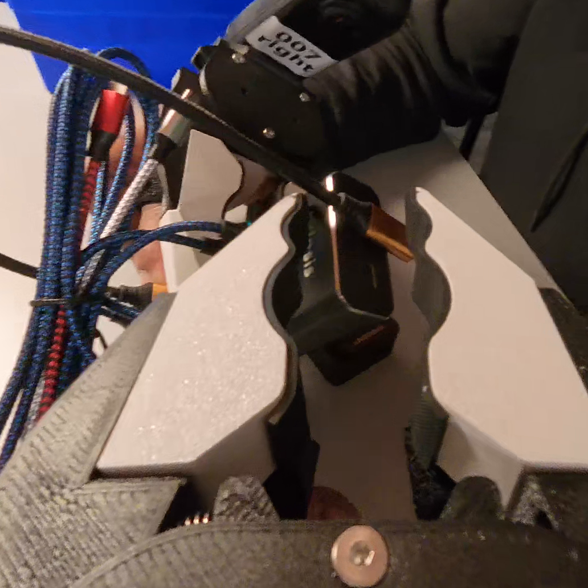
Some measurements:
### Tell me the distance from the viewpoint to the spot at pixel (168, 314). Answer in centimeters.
9.4 cm, roughly.

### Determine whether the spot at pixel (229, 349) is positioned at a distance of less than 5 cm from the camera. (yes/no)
No.

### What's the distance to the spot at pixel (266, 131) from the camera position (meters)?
Roughly 0.220 m.

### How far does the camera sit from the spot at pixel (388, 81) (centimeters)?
About 37.7 cm.

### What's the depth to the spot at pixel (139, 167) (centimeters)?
I'd estimate 15.9 cm.

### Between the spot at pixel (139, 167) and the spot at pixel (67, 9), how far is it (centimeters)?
approx 32.4 cm

